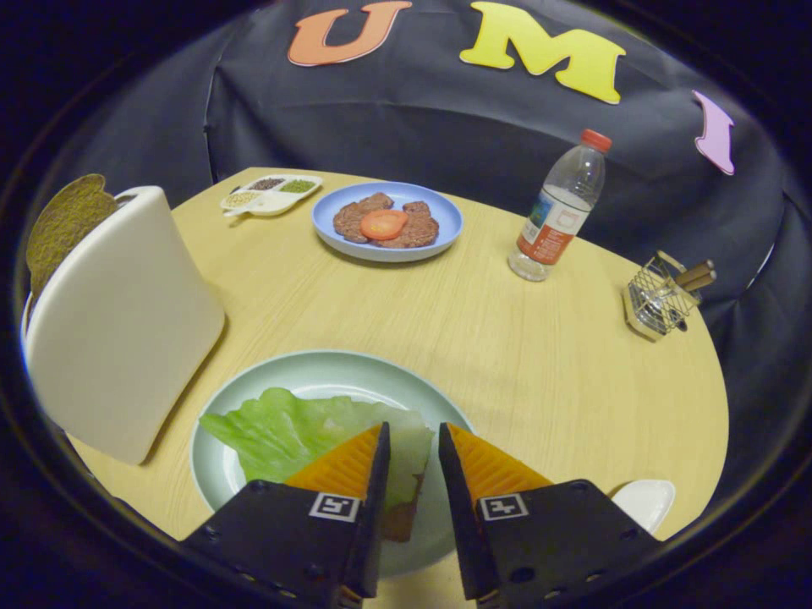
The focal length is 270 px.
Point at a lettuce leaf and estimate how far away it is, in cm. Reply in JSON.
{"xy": [276, 430], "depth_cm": 13.8}
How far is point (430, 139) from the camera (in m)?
0.486
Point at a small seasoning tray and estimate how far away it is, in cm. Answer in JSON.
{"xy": [271, 194], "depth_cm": 37.1}
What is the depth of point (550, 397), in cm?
21.7
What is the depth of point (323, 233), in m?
0.289
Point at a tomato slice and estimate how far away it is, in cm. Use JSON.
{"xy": [382, 224], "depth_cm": 32.5}
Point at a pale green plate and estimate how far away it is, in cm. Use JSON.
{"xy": [344, 367], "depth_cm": 19.2}
